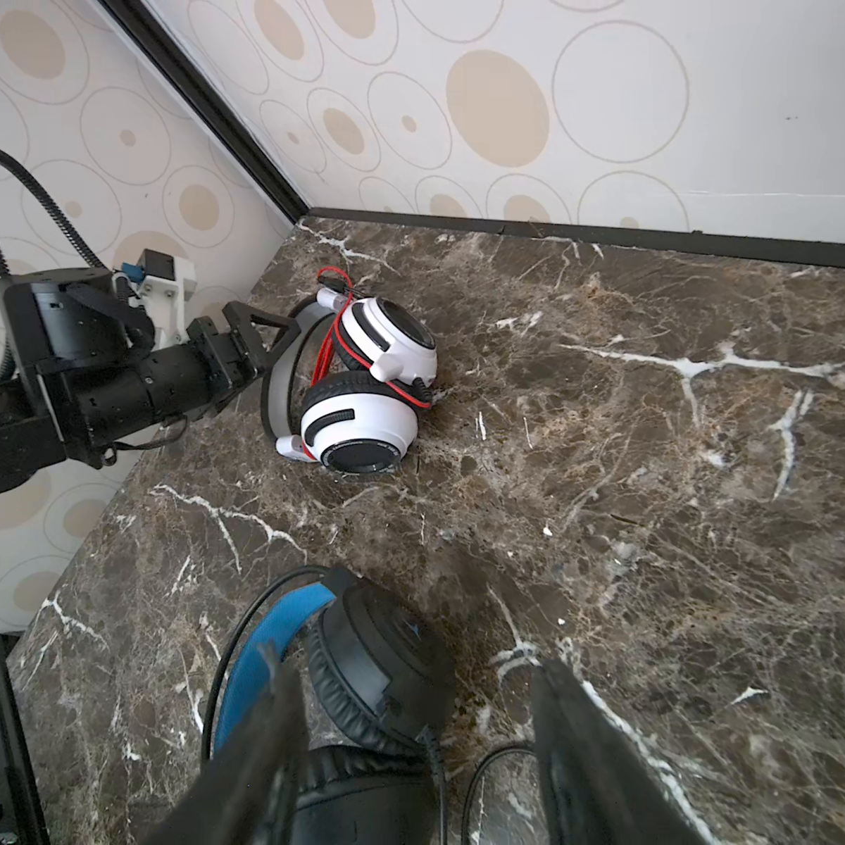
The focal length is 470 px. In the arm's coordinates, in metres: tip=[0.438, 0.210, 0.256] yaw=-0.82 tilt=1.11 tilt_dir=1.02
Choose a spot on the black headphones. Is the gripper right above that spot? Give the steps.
Black headphones: at (382, 664)
Spot straight below the gripper: (616, 723)
Offset right in the picture ~ -0.109 m
Offset up in the picture ~ 0.028 m
Picture right, in the arm's axes = (cos(yaw), sin(yaw)) = (cos(-0.82), sin(-0.82)) = (0.682, -0.731)
Picture up, in the arm's axes = (-sin(yaw), cos(yaw)) = (0.731, 0.682)
Move = offset right * picture right + offset up * picture up = -0.109 * (0.682, -0.731) + 0.028 * (0.731, 0.682) = (-0.054, 0.099) m
Target = tip + move = (0.438, 0.210) + (-0.054, 0.099) = (0.384, 0.309) m
Length of the move = sqrt((-0.054)**2 + 0.099**2) = 0.113 m
Lined up (within 0.02 m)? 0.113 >= 0.02, so no
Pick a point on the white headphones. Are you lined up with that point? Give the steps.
White headphones: at (358, 415)
Spot straight below the gripper: (616, 723)
Offset right in the picture ~ -0.132 m
Offset up in the picture ~ 0.190 m
Picture right, in the arm's axes = (cos(yaw), sin(yaw)) = (cos(-0.82), sin(-0.82)) = (0.682, -0.731)
Picture up, in the arm's axes = (-sin(yaw), cos(yaw)) = (0.731, 0.682)
Move = offset right * picture right + offset up * picture up = -0.132 * (0.682, -0.731) + 0.190 * (0.731, 0.682) = (0.049, 0.226) m
Target = tip + move = (0.438, 0.210) + (0.049, 0.226) = (0.487, 0.436) m
Length of the move = sqrt(0.049**2 + 0.226**2) = 0.231 m
Lined up (within 0.02 m)? 0.231 >= 0.02, so no
